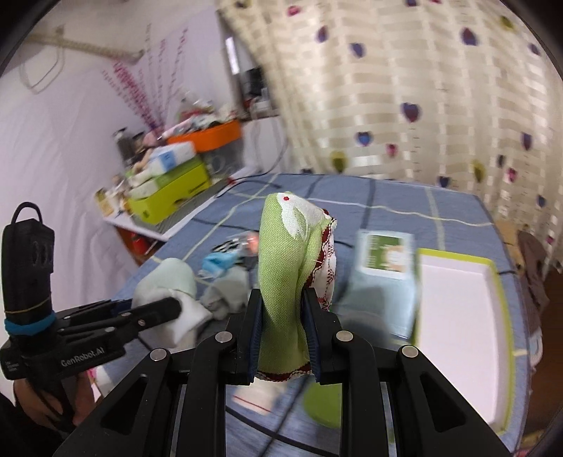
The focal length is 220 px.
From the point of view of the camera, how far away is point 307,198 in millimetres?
548

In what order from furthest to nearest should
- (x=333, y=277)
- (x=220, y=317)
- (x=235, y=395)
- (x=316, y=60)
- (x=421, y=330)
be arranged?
(x=316, y=60)
(x=220, y=317)
(x=421, y=330)
(x=235, y=395)
(x=333, y=277)

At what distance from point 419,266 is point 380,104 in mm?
474

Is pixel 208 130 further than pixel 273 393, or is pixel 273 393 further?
pixel 208 130

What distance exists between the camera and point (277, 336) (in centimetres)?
10.8

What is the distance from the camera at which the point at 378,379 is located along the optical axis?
0.174 ft

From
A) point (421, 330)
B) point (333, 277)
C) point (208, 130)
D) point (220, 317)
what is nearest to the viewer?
point (333, 277)

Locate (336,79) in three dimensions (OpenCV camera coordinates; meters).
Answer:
(0.157, -0.451, 0.476)

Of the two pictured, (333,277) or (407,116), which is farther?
(407,116)

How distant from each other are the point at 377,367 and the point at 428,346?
0.732 ft

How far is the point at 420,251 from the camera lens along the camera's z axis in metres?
0.29

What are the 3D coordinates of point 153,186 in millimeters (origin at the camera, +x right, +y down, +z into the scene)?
(-382, -156, 555)

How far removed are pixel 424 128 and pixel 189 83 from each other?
3.075 ft

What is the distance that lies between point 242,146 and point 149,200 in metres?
0.47

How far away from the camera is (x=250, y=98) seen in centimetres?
71.0

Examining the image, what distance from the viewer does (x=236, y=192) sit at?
0.65m

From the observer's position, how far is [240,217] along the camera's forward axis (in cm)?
52.4

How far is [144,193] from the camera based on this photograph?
21.54 inches

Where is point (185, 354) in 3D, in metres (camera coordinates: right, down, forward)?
(-0.038, 0.046, 0.071)

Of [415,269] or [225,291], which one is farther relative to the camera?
[225,291]

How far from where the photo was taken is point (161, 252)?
0.47 metres

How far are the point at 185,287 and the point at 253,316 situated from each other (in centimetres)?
11.0

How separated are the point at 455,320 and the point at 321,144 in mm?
599
